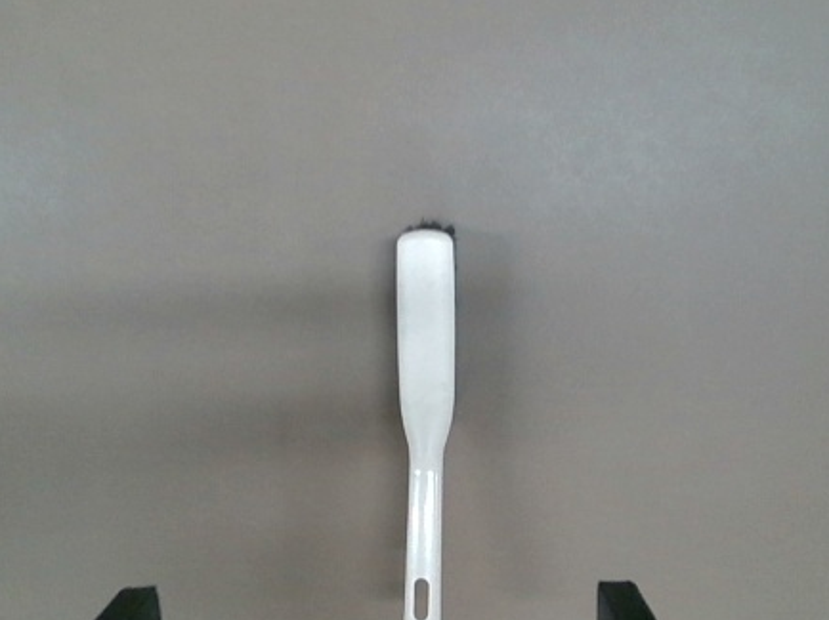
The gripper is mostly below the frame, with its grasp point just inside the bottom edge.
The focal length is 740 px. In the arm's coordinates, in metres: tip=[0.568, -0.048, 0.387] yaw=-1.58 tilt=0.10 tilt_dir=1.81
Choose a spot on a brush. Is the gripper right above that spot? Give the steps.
Brush: pixel (426, 346)
Going straight down, the gripper lands at: (460, 331)
Gap right in the image ≈ -0.023 m
Gap up in the image ≈ -0.005 m
Image right, in the arm's axes = (cos(yaw), sin(yaw)) = (cos(-1.58), sin(-1.58)) = (-0.009, -1.000)
Image up, in the arm's axes = (-sin(yaw), cos(yaw)) = (1.000, -0.009)
Move = gap right · image right + gap up · image up = -0.023 · (-0.009, -1.000) + (-0.005) · (1.000, -0.009) = (-0.005, 0.023) m
New position = tip + move = (0.568, -0.048) + (-0.005, 0.023) = (0.563, -0.025) m
Length of the move = √((-0.005)² + 0.023²) = 0.024 m
Lined up (within 0.02 m)? 0.024 ≥ 0.02, so no
